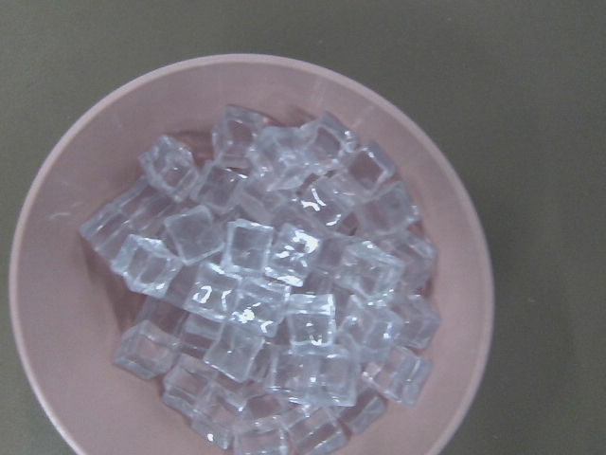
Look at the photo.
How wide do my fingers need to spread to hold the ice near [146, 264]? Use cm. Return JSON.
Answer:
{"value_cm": 2.7}
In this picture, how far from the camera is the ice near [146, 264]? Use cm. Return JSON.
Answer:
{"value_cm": 21.1}
